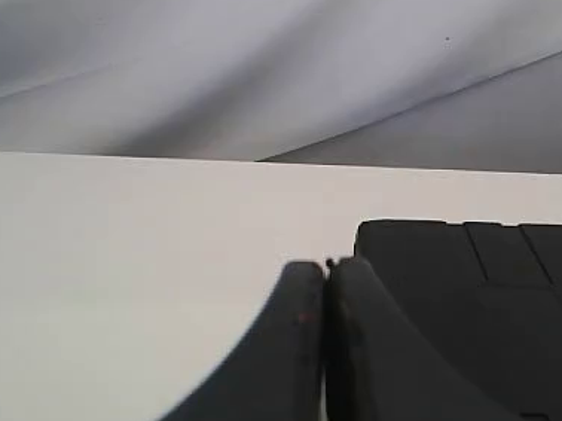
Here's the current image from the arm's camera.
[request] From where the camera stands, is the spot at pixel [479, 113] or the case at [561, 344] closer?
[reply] the case at [561, 344]
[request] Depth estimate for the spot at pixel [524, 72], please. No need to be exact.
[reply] 37 inches
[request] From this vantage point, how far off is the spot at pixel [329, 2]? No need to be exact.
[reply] 36 inches
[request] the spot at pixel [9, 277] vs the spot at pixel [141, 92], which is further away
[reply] the spot at pixel [141, 92]
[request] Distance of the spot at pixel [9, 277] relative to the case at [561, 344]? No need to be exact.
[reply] 15 inches
